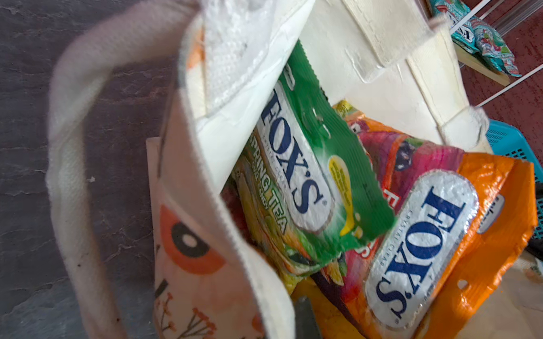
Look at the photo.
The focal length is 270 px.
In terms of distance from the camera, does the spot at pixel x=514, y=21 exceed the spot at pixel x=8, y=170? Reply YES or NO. YES
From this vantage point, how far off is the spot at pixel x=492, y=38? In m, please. approximately 0.526 metres
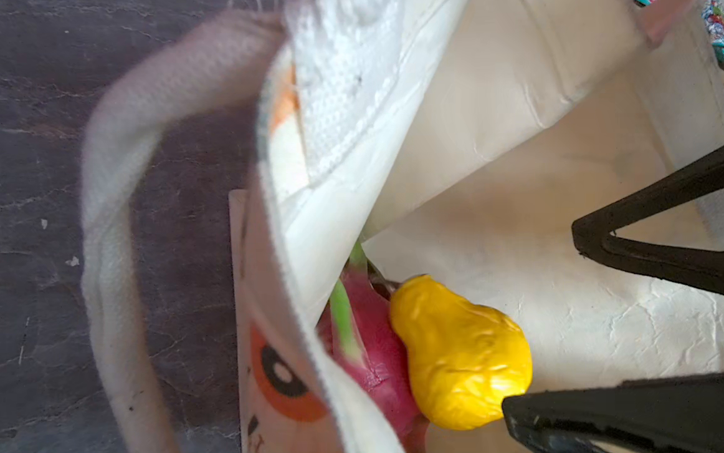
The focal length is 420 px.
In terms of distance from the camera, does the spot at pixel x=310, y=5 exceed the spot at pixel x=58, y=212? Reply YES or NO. NO
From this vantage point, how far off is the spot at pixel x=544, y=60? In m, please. approximately 0.137 metres
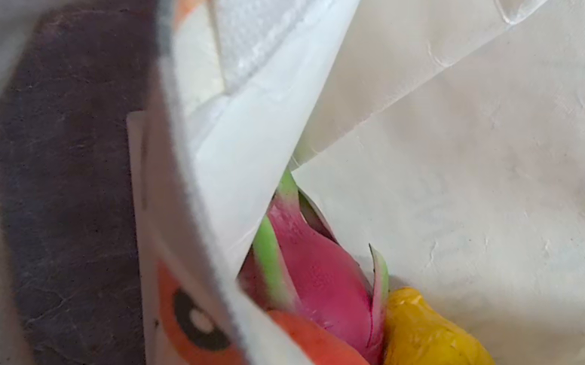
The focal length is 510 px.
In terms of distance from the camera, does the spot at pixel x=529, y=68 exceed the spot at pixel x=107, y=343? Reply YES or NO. NO
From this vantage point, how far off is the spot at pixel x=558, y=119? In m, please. approximately 0.231 metres
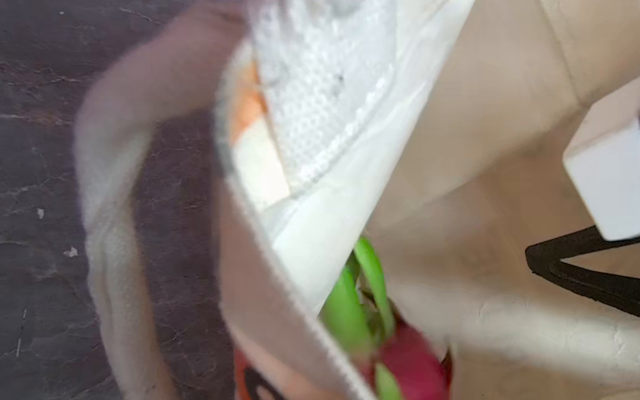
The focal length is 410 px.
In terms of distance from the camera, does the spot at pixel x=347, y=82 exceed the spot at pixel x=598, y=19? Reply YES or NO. NO
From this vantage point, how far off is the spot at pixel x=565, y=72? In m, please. approximately 0.147 metres
